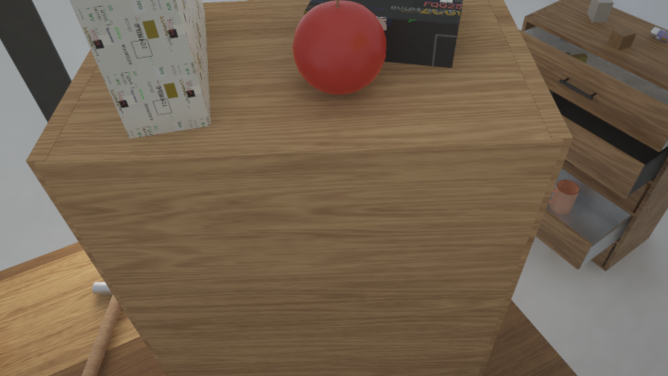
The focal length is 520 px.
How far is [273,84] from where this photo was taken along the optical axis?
0.460m

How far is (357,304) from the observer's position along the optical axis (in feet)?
1.821

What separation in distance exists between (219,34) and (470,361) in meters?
0.493

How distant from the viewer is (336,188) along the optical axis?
425mm

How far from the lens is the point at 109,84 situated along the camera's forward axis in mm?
378

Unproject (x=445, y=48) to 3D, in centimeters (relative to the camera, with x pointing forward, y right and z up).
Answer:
(45.2, 9.7, 12.1)

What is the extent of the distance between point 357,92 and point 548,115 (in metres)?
0.156

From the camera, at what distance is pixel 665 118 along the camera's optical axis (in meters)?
1.565

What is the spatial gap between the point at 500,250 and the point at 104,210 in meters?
0.359

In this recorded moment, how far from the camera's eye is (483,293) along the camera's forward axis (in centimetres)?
54.2

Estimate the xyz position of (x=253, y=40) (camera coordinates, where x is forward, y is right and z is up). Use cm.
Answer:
(51.4, -8.0, 14.7)

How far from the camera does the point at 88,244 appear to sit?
47.5 centimetres

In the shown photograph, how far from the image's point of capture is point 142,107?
39.8 centimetres

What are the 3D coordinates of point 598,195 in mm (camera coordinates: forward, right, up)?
(2080, 1057, -31)

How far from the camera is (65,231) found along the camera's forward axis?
2.418 metres

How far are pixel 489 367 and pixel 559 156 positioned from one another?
622 mm
